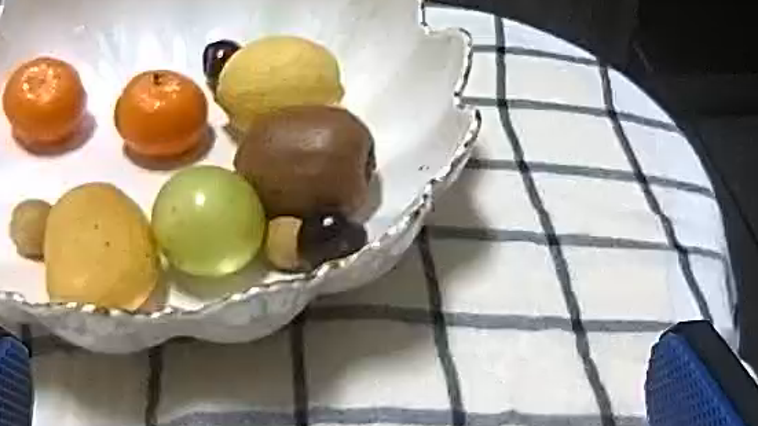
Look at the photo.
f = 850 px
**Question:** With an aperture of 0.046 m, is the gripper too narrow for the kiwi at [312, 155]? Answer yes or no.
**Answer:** Yes.

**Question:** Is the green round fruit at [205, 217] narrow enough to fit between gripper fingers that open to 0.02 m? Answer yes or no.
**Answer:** No.

